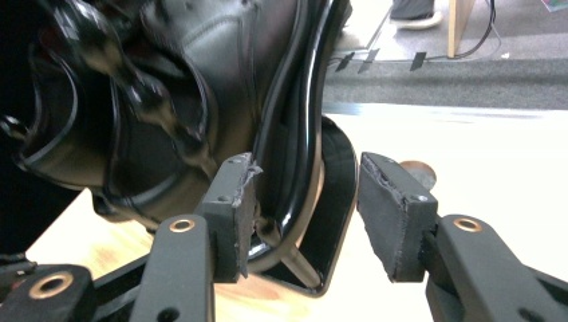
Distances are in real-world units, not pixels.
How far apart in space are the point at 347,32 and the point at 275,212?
1.90 m

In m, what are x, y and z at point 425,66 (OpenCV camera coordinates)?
(0.678, -0.450, 1.383)

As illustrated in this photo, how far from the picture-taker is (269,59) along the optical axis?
197 mm

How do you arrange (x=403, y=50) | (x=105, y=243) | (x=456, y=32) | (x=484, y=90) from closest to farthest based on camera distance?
(x=105, y=243)
(x=484, y=90)
(x=456, y=32)
(x=403, y=50)

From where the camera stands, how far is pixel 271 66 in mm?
199

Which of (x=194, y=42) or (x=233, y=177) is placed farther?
(x=194, y=42)

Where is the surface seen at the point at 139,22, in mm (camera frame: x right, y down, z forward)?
(-80, -77, 162)

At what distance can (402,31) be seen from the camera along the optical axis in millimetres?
1641

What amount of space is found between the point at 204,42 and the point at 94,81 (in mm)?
126

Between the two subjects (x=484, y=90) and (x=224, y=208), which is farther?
(x=484, y=90)

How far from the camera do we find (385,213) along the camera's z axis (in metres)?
0.08

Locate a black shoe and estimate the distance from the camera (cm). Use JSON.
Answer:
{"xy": [201, 66], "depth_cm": 16.4}

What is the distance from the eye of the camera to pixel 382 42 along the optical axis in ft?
5.41

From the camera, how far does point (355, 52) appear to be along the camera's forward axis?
5.499 feet

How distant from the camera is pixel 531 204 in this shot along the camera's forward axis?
24.9 centimetres

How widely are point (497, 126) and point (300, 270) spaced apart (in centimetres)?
25.9

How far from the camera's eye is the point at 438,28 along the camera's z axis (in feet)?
5.03

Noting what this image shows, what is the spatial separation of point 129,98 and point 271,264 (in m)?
0.14
